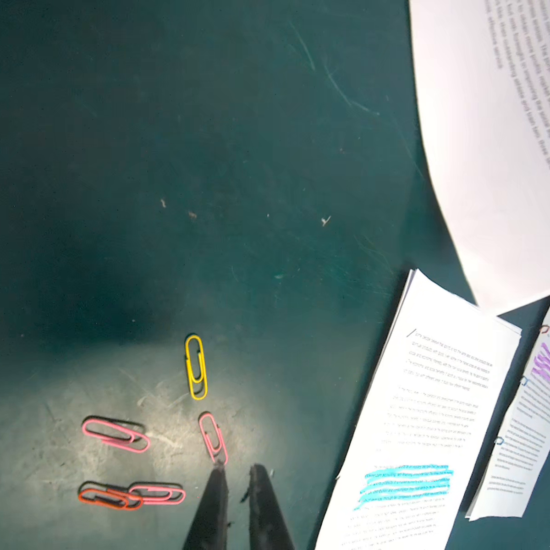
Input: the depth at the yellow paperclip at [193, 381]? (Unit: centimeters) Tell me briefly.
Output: Depth: 14.1 centimetres.
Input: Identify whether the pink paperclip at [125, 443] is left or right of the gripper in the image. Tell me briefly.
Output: Easy: left.
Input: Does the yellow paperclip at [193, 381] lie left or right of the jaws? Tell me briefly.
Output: I'm going with left.
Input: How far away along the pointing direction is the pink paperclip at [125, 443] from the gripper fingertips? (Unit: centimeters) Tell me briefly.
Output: Approx. 2.9 centimetres.
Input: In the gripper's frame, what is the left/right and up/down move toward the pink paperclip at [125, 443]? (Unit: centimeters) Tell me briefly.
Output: Move 4.8 centimetres to the left and 2.3 centimetres down.
